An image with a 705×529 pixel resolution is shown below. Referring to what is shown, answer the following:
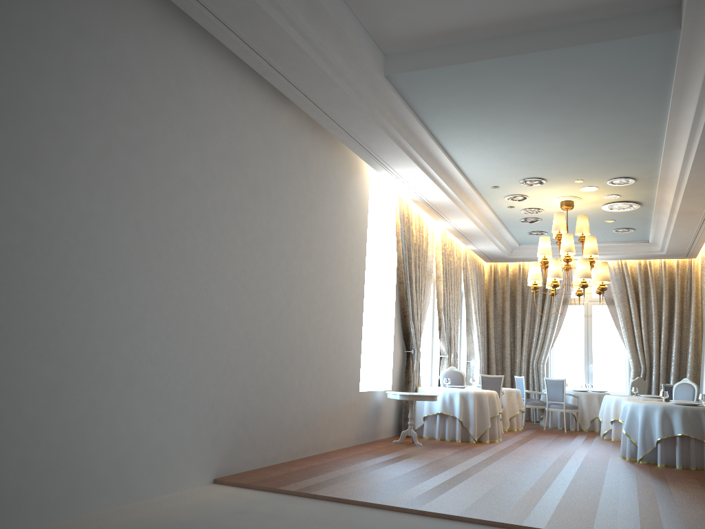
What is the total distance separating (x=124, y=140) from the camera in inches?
192

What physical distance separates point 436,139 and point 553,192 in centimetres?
324

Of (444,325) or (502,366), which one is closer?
(444,325)

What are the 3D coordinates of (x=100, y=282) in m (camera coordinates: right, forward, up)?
(-1.91, 4.62, -0.14)

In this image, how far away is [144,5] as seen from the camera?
511cm

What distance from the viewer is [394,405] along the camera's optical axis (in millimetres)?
10376

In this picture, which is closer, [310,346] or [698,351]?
[310,346]

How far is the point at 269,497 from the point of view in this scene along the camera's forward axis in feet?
17.6

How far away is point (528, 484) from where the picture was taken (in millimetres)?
6442

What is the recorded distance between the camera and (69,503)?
4335mm

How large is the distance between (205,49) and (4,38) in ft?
7.12

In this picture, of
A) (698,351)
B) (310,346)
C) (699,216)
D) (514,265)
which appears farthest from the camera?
(514,265)

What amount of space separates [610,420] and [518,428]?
180 cm

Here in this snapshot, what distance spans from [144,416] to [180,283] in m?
1.18

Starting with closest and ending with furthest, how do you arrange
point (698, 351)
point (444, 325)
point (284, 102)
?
1. point (284, 102)
2. point (444, 325)
3. point (698, 351)

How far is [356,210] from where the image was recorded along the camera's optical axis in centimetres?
910

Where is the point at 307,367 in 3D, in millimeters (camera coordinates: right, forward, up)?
(-561, 7591, -1280)

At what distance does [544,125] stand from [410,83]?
206 centimetres

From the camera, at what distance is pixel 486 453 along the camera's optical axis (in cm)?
874

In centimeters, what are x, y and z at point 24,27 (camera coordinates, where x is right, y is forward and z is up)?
(-219, 408, 158)

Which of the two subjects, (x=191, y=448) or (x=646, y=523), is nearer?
(x=646, y=523)

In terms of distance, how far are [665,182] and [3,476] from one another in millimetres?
9606

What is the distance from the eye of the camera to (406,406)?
1045 centimetres
